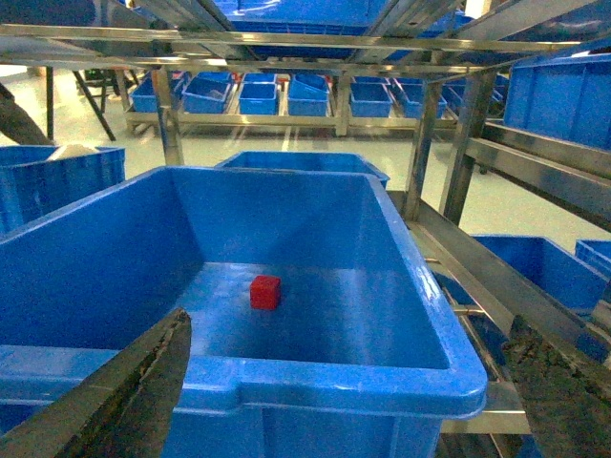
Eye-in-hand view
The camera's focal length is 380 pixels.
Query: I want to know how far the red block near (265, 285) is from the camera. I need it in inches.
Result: 20.8 in
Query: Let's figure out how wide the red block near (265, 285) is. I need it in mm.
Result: 41 mm
